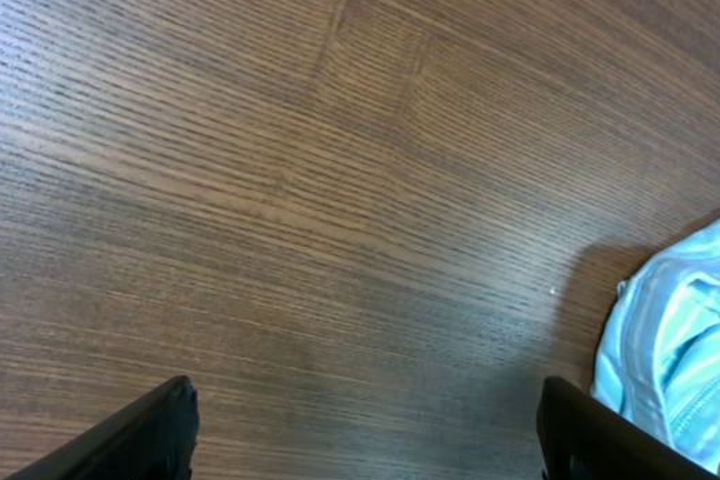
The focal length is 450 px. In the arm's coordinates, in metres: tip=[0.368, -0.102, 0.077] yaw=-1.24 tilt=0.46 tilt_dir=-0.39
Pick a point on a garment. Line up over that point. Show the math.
Garment: at (716, 335)
Spot straight below the gripper: (300, 300)
Gap right in the picture ≈ 0.221 m
Gap up in the picture ≈ -0.033 m
Picture right, in the arm's axes = (cos(yaw), sin(yaw)) = (cos(-1.24), sin(-1.24)) = (0.325, -0.946)
Picture up, in the arm's axes = (-sin(yaw), cos(yaw)) = (0.946, 0.325)
Move = gap right × picture right + gap up × picture up = 0.221 × (0.325, -0.946) + (-0.033) × (0.946, 0.325) = (0.041, -0.220) m
New position = tip + move = (0.368, -0.102) + (0.041, -0.220) = (0.409, -0.322) m
Distance to move = √(0.041² + (-0.220)²) = 0.224 m
Lined up already (within 0.02 m)? 0.224 ≥ 0.02, so no
